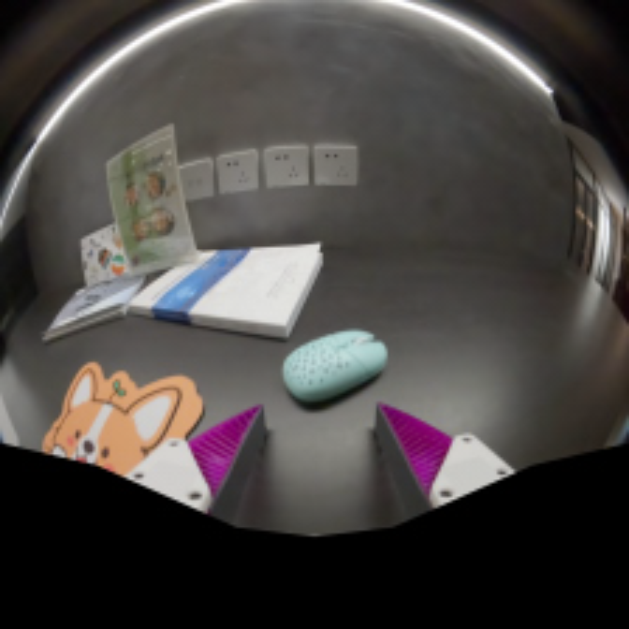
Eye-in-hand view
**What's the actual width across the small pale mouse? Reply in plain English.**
A gripper closing on the small pale mouse needs an opening of about 56 mm.

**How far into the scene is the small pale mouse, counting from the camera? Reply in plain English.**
Relative to the camera, the small pale mouse sits at a depth of 211 mm.

